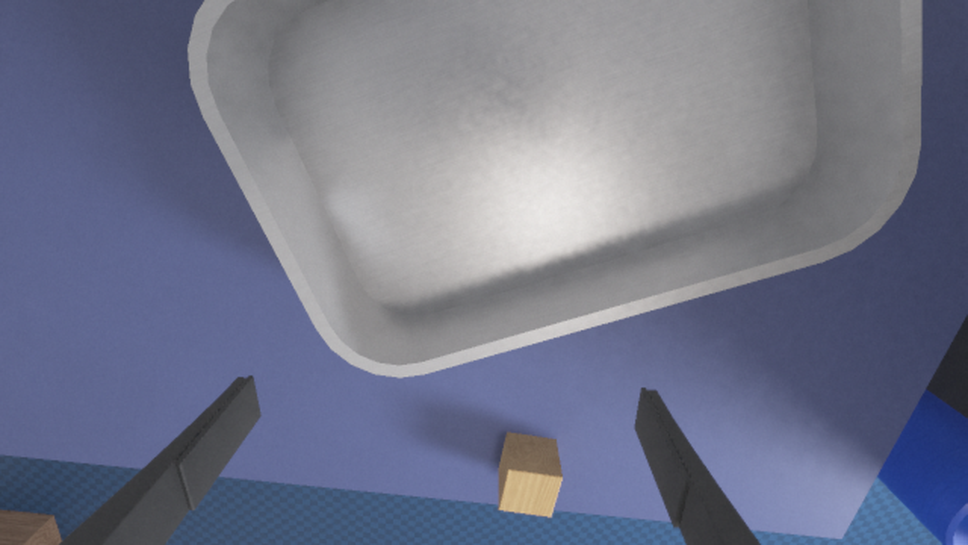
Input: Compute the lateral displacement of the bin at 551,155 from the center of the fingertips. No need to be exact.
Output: 2 inches right
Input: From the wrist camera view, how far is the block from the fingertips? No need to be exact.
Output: 9 inches
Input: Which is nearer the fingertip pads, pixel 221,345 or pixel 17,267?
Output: pixel 221,345
